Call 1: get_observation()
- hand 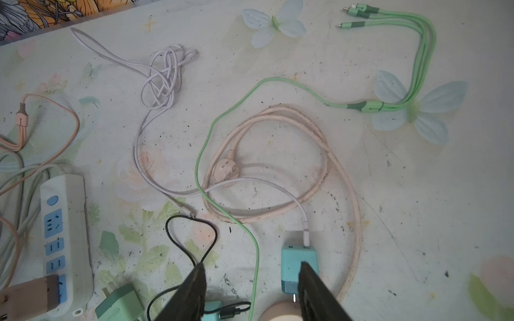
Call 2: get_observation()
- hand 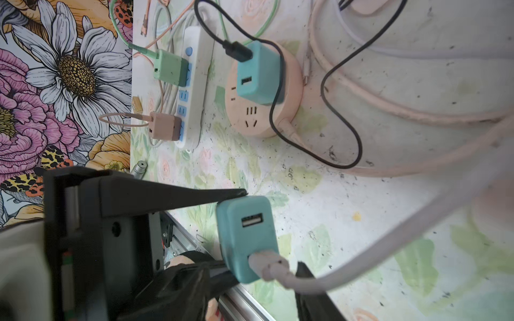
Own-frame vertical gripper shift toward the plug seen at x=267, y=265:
up
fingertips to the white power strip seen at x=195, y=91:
left by 93 millimetres / up by 61 millimetres / forward by 267 millimetres
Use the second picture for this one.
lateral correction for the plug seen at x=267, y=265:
right by 8 millimetres
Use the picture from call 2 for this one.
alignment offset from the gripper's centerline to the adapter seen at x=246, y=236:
left by 2 millimetres / up by 17 millimetres
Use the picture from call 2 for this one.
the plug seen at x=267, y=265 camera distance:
79 millimetres
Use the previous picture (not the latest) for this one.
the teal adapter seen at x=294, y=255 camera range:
202 millimetres
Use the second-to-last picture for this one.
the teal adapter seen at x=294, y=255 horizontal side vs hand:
right
